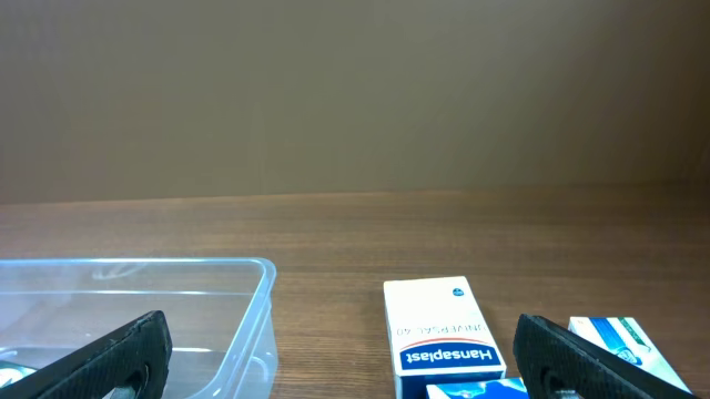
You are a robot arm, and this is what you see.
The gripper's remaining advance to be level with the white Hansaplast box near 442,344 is 14 centimeters.
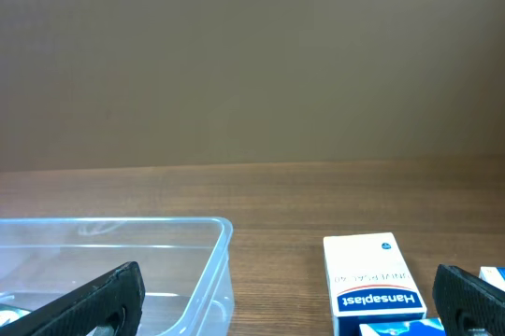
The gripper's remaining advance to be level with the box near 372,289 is 14 centimeters.
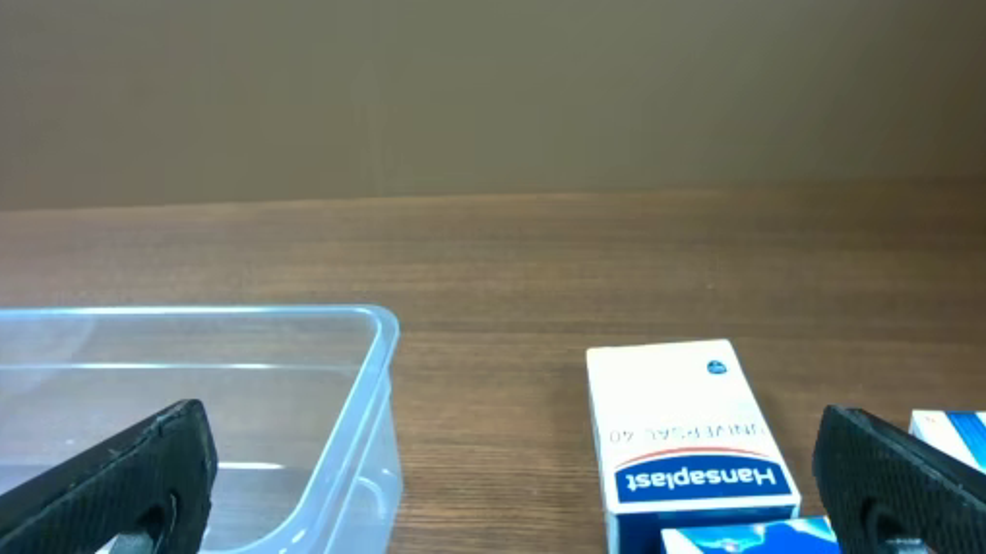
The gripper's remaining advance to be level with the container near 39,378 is 18 centimeters.
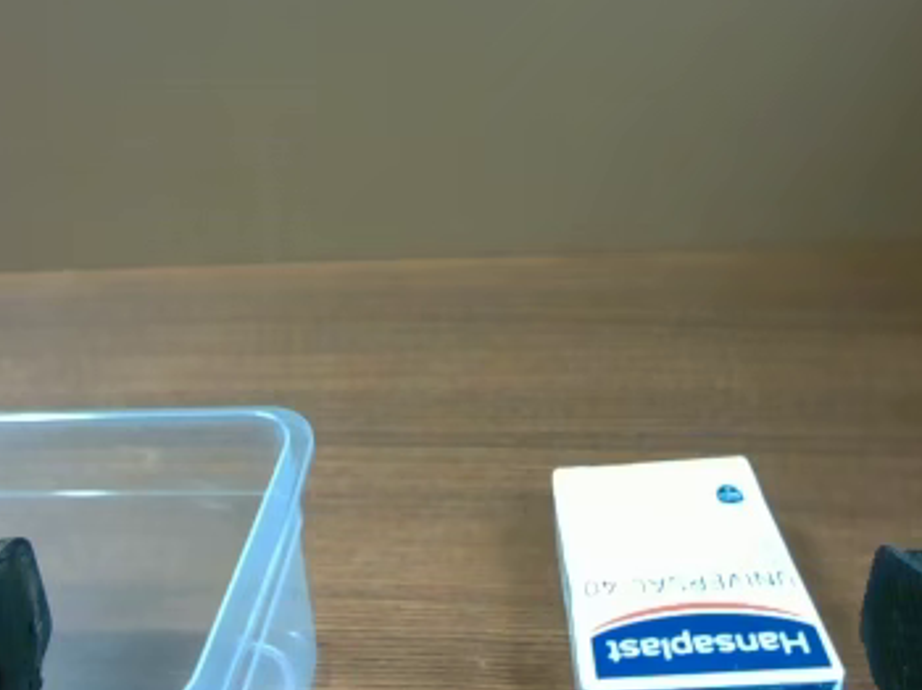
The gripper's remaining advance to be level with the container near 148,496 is 17 centimeters.
